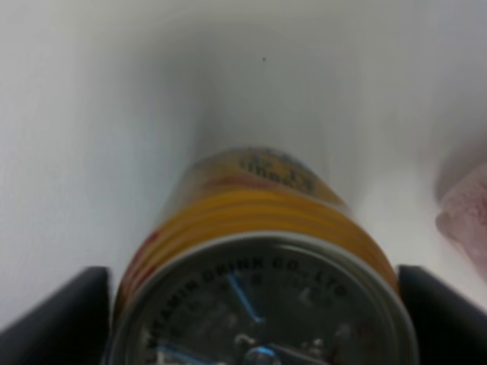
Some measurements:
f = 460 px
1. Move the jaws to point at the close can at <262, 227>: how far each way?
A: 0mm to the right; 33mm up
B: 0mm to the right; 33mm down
A: 0mm to the right; 33mm up
